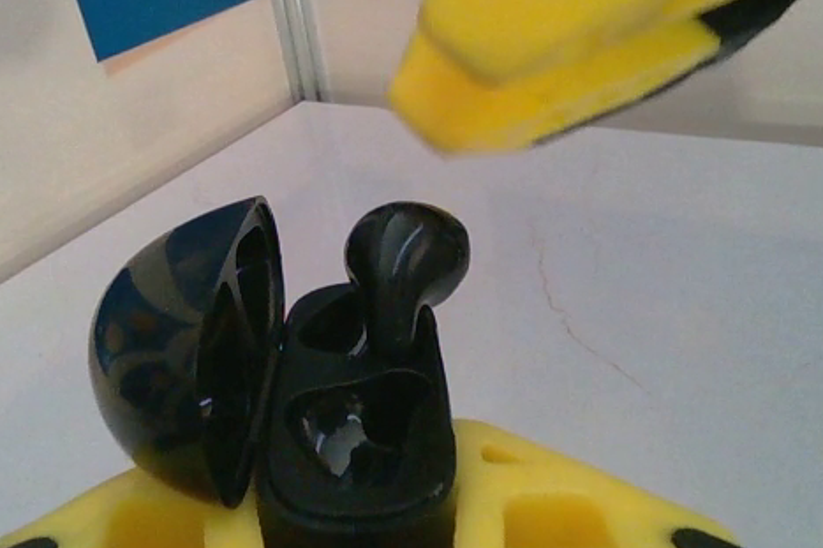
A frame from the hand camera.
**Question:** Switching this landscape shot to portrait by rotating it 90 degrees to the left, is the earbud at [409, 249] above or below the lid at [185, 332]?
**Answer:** above

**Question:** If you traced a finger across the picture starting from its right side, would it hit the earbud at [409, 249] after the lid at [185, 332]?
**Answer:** no

